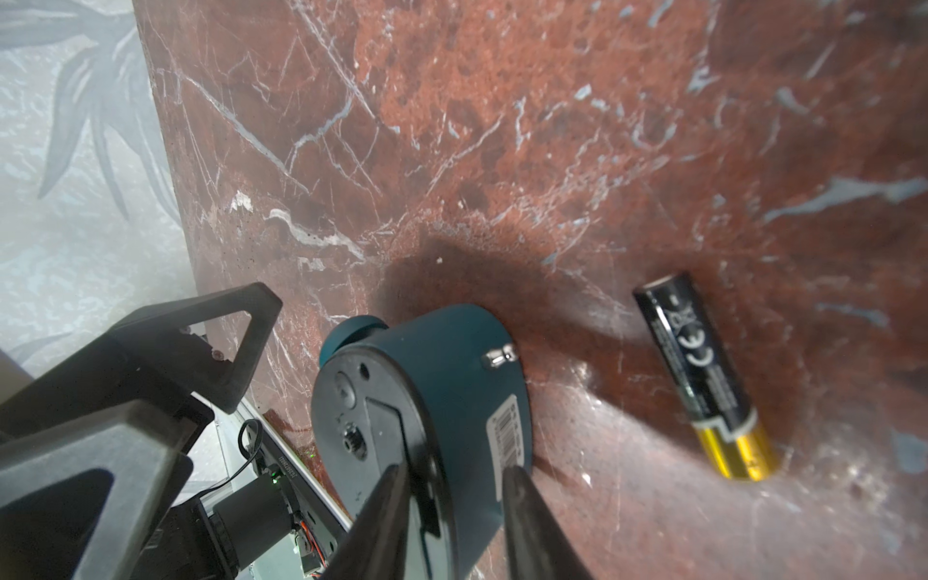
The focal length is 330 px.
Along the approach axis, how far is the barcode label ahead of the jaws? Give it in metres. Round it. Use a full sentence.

Along the gripper's pointing direction, the barcode label lies ahead of the fingertips by 0.02 m.

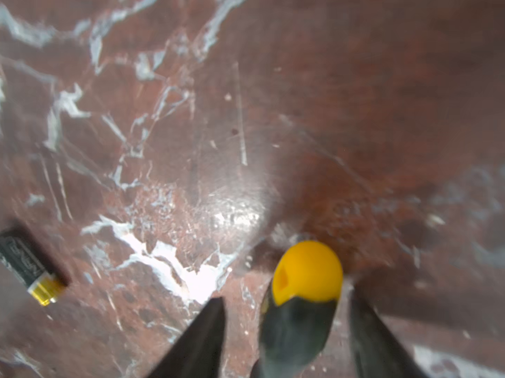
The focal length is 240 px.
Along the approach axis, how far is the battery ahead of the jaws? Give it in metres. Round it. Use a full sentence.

Along the gripper's pointing direction, the battery lies ahead of the fingertips by 0.05 m.

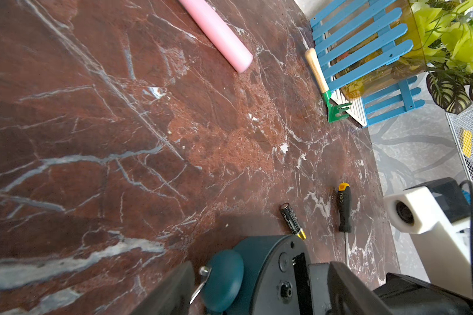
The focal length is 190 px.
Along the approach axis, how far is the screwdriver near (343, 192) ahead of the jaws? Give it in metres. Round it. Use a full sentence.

Along the gripper's pointing direction, the screwdriver near (343, 192) lies ahead of the fingertips by 0.23 m.

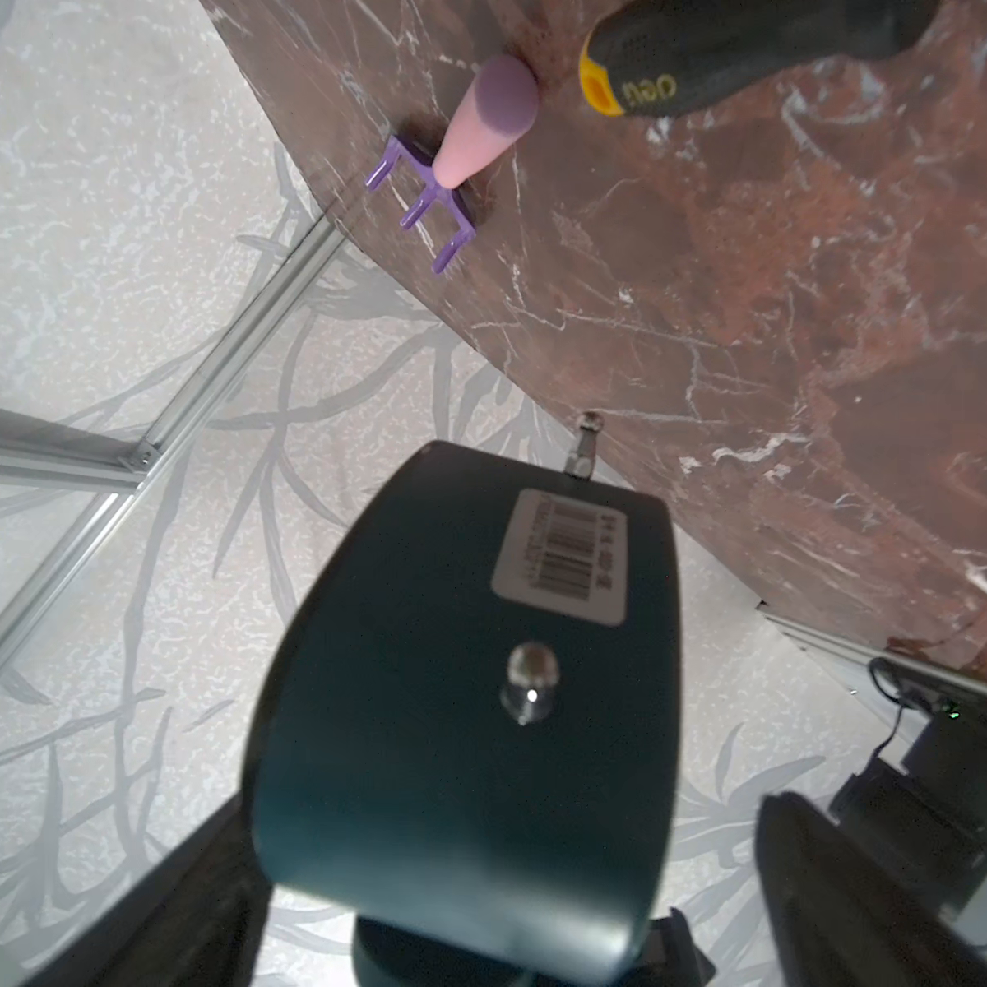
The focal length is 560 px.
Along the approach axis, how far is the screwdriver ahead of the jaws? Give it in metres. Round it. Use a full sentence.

Along the gripper's pointing direction, the screwdriver lies ahead of the fingertips by 0.10 m.

